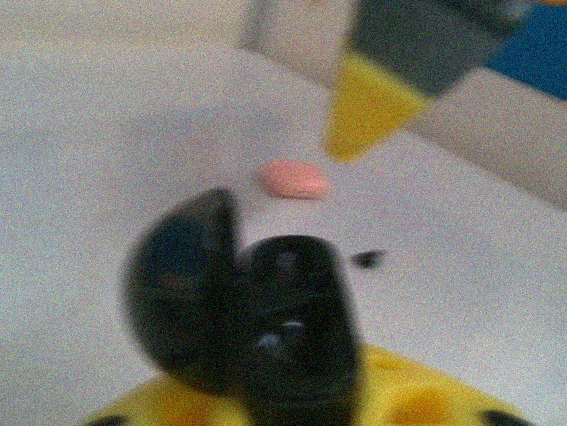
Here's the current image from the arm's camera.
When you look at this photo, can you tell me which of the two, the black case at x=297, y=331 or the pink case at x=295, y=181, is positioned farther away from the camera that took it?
pink case
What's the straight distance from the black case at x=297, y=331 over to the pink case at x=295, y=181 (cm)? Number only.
31.1
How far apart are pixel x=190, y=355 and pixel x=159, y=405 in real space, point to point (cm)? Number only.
1.6
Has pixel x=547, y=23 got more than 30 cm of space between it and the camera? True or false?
true
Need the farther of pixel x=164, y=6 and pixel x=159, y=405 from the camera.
pixel x=164, y=6
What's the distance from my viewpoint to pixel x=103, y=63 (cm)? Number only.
53.1
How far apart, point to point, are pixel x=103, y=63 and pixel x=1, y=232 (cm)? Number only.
34.1
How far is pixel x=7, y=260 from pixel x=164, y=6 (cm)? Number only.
53.6
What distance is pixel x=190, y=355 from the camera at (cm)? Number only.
5.9
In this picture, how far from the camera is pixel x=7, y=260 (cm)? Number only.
24.5
